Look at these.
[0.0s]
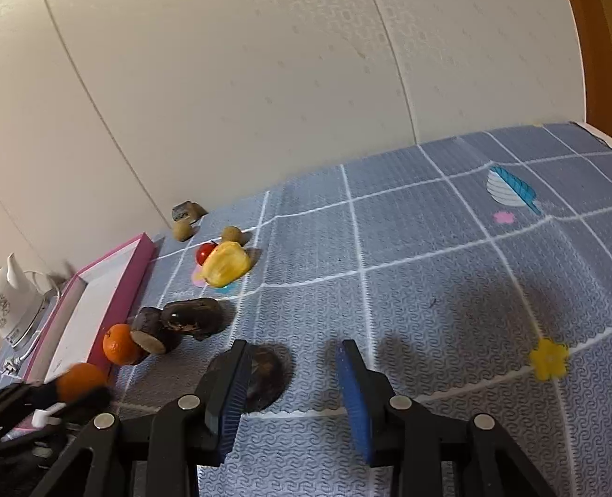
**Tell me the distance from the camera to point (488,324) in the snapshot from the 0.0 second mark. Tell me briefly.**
Somewhere near 144 millimeters.

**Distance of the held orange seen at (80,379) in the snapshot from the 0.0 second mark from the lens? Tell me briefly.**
Roughly 141 millimeters.

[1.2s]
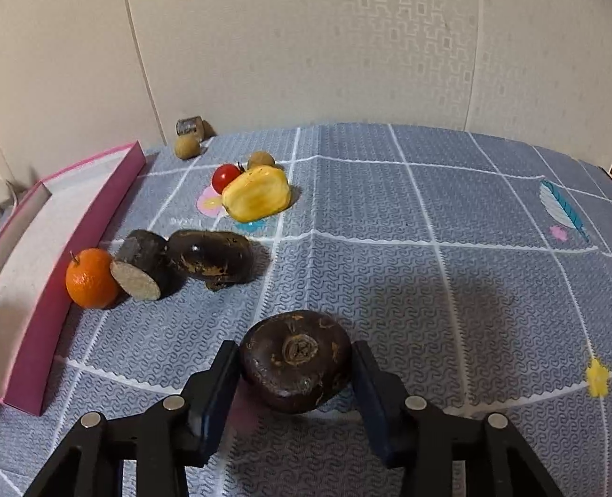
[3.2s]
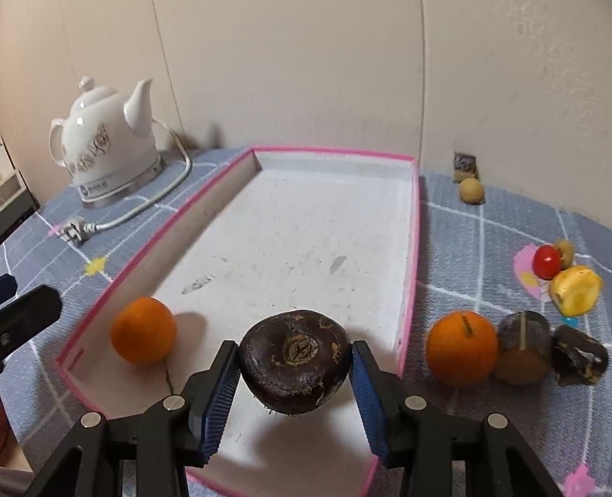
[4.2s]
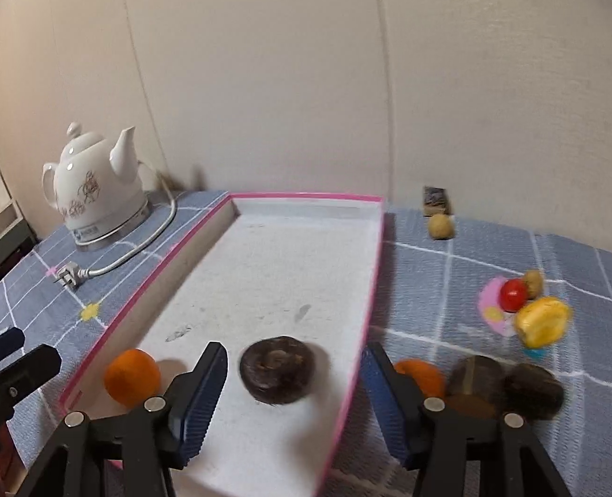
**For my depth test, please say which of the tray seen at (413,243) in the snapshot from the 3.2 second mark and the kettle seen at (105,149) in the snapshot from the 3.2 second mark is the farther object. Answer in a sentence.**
I'd go with the kettle.

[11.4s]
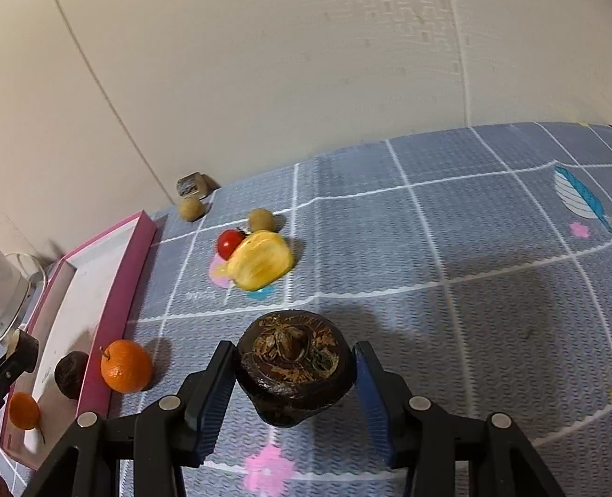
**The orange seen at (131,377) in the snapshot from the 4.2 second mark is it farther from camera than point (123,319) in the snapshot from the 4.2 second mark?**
nope

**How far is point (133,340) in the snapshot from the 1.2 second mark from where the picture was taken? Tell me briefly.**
Close to 138 millimeters.

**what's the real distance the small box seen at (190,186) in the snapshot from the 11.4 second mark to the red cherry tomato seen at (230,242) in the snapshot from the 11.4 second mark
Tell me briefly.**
approx 142 millimeters

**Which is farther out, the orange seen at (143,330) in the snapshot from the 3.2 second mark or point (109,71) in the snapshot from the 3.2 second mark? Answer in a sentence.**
Point (109,71) in the snapshot from the 3.2 second mark is more distant.

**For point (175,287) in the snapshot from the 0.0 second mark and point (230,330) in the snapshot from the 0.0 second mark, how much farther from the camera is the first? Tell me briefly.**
Something like 78 millimeters.

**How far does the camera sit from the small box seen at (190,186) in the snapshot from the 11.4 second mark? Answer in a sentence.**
It's about 317 millimeters away.

